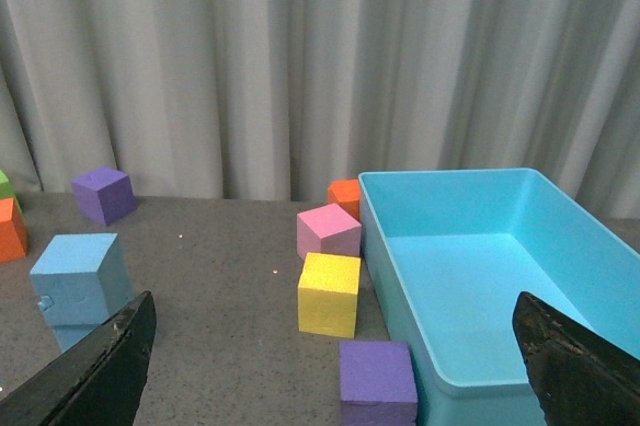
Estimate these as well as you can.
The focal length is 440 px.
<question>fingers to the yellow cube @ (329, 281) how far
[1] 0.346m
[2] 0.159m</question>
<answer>1</answer>
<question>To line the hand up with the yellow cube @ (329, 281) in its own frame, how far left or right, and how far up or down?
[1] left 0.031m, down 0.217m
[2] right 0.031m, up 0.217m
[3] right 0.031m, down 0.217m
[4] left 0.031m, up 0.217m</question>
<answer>3</answer>
